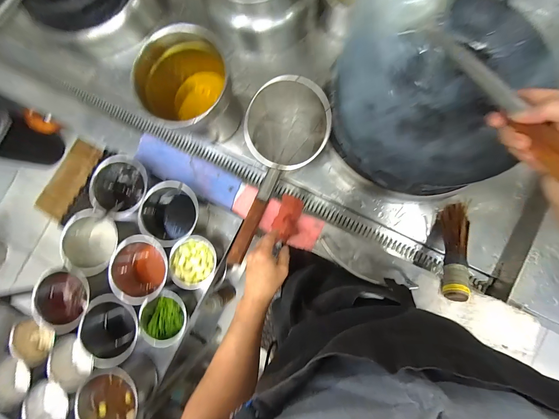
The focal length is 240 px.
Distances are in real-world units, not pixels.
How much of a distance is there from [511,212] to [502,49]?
384 mm

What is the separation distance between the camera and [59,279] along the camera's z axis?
0.684 meters

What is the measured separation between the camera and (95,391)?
2.033ft

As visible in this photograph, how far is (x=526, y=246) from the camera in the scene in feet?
1.974

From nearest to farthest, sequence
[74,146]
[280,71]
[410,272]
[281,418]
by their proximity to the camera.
[281,418] → [410,272] → [280,71] → [74,146]

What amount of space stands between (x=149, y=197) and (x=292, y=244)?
1.297 ft

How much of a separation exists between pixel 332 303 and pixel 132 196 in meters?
0.650

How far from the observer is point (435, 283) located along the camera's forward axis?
0.576m

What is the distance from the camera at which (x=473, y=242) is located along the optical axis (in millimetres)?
693

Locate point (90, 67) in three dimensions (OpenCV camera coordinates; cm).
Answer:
(-73.7, -55.4, 95.1)

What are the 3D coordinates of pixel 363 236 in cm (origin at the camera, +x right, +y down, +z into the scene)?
(24.5, 7.9, 71.3)

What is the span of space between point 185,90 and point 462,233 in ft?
2.769

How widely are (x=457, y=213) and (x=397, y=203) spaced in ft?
0.475

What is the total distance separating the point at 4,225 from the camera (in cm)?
171.0

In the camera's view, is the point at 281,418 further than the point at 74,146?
No

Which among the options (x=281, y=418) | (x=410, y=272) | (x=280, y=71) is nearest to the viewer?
(x=281, y=418)

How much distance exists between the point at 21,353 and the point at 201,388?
0.680 meters

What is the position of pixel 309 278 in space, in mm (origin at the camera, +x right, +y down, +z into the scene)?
(79, 180, 631)

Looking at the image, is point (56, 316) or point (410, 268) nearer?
point (410, 268)

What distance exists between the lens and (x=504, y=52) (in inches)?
20.51

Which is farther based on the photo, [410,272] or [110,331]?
[110,331]

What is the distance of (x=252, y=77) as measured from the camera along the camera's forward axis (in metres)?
0.814

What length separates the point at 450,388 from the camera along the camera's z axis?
19.0 cm
